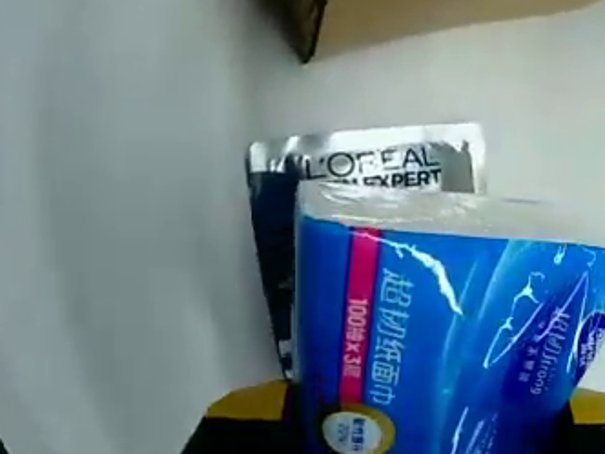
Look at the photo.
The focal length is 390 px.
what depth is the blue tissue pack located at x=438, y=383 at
70 millimeters
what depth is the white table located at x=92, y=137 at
170 millimeters
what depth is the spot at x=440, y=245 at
64 millimeters
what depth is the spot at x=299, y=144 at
176 millimeters
